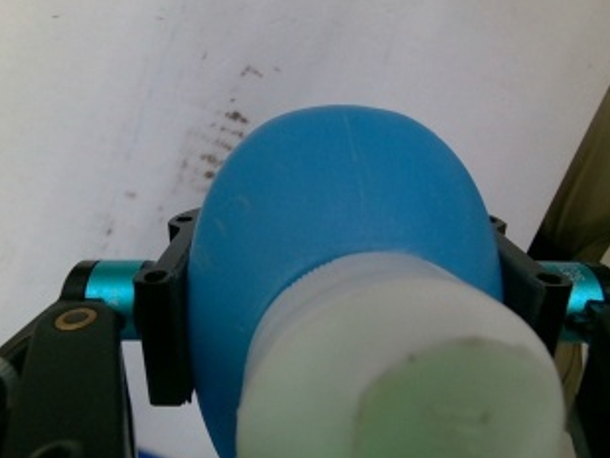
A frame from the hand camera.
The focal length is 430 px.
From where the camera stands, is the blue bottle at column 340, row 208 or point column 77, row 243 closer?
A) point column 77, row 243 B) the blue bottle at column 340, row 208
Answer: B
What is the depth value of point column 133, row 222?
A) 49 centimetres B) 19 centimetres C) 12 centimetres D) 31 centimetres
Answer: D
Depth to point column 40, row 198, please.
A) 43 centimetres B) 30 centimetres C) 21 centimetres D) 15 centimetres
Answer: B
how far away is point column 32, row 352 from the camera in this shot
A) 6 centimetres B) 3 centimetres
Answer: A
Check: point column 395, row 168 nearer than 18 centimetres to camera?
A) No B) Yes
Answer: B
